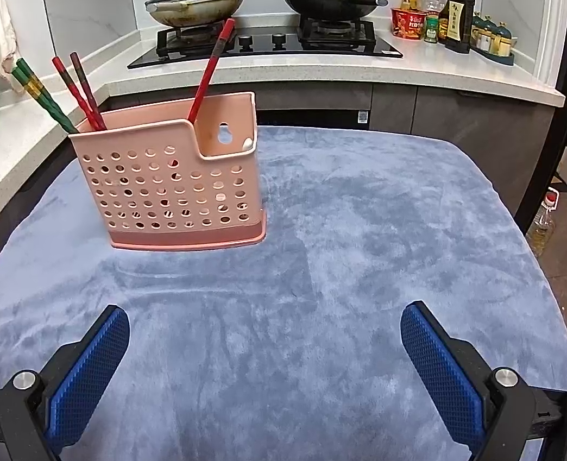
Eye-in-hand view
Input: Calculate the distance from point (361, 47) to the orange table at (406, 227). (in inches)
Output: I don't see an orange table.
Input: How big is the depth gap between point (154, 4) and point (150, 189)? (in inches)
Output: The range offset of point (154, 4) beyond point (150, 189) is 18.0 inches.
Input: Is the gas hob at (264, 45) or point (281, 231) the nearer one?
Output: Weighing the gas hob at (264, 45) against point (281, 231) for camera distance, the nearer is point (281, 231).
